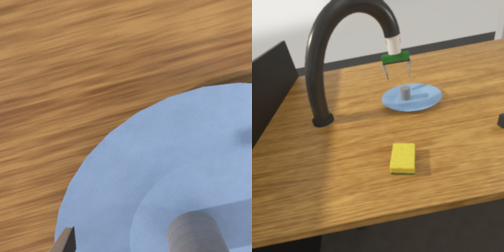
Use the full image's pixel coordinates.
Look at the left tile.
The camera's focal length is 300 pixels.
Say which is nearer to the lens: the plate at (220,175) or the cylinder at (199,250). The cylinder
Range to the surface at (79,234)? About 22.8 cm
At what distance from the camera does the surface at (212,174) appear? About 22.3 cm
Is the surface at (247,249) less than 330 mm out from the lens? Yep
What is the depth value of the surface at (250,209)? About 23.2 cm
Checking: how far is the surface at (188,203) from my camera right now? About 23.1 cm
